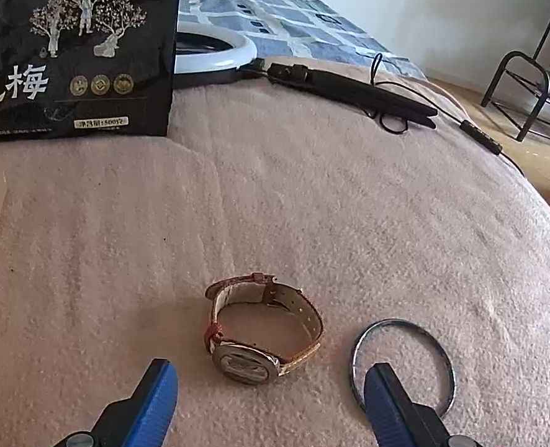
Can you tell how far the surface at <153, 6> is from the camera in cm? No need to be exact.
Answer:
around 26 centimeters
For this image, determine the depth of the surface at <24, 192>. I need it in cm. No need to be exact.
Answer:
around 24 centimeters
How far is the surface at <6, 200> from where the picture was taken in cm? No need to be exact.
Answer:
around 23 centimeters
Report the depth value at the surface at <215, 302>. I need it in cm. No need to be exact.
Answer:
around 19 centimeters
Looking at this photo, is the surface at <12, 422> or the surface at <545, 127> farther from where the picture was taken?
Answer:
the surface at <545, 127>
